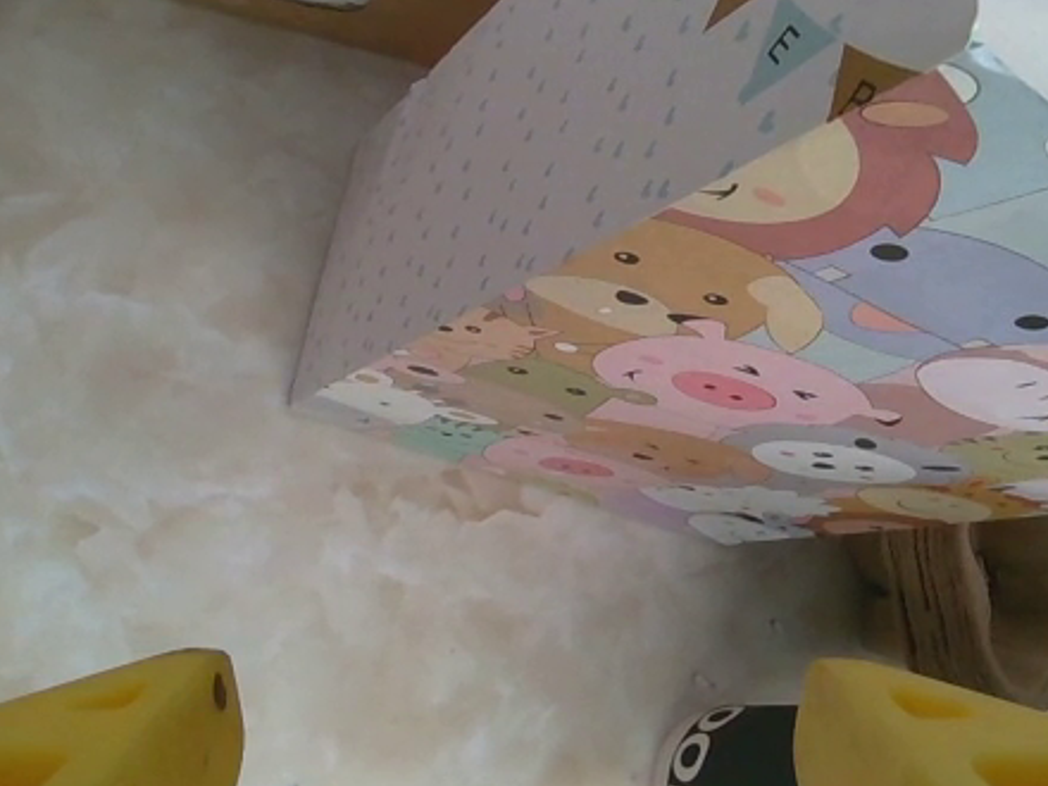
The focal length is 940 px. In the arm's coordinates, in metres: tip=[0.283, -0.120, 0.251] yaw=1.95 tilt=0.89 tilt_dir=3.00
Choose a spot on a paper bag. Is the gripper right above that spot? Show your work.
Paper bag: at (720, 256)
Spot straight below the gripper: (116, 646)
Offset right in the image ≈ 0.057 m
Offset up in the image ≈ 0.069 m
Image right, in the arm's axes = (cos(yaw), sin(yaw)) = (cos(1.95), sin(1.95)) = (-0.370, 0.929)
Image up, in the arm's axes = (-sin(yaw), cos(yaw)) = (-0.929, -0.370)
Move = offset right × image right + offset up × image up = 0.057 × (-0.370, 0.929) + 0.069 × (-0.929, -0.370) = (-0.085, 0.027) m
New position = tip + move = (0.283, -0.120) + (-0.085, 0.027) = (0.198, -0.093) m
Distance to move = √((-0.085)² + 0.027²) = 0.089 m
Lined up (within 0.02 m)? 0.089 ≥ 0.02, so no
